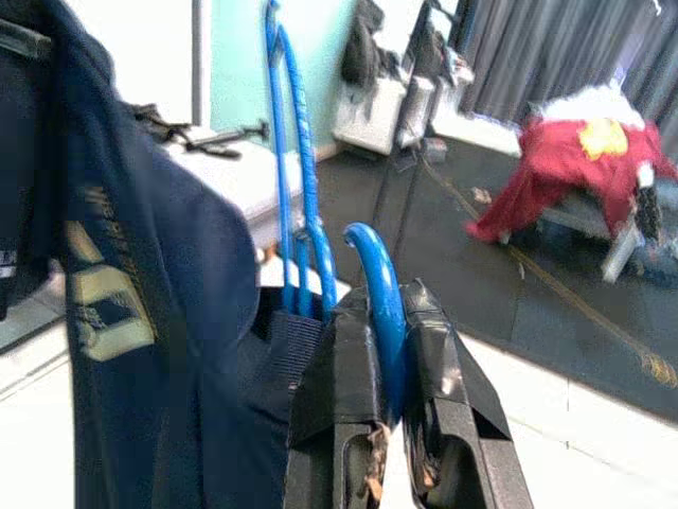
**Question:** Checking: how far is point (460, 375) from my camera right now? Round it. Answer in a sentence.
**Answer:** It's about 7 centimetres away.

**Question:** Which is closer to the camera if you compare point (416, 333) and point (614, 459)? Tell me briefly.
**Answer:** Point (416, 333), it seems.

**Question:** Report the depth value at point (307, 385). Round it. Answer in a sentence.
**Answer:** It's roughly 7 centimetres from the lens.

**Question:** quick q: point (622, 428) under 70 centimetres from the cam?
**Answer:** no

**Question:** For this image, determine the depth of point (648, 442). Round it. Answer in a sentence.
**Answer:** It's about 105 centimetres away.

